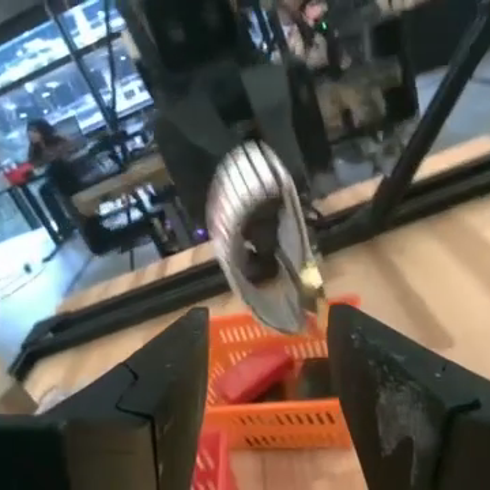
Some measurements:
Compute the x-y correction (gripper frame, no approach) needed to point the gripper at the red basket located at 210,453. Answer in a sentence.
The gripper should go 2.6 cm left and 17.0 cm down.
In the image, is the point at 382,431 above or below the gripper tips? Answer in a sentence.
The point at 382,431 appears below the gripper tips in the image.
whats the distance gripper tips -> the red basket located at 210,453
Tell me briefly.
21.6 cm from the fingertips.
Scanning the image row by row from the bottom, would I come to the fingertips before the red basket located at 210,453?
No.
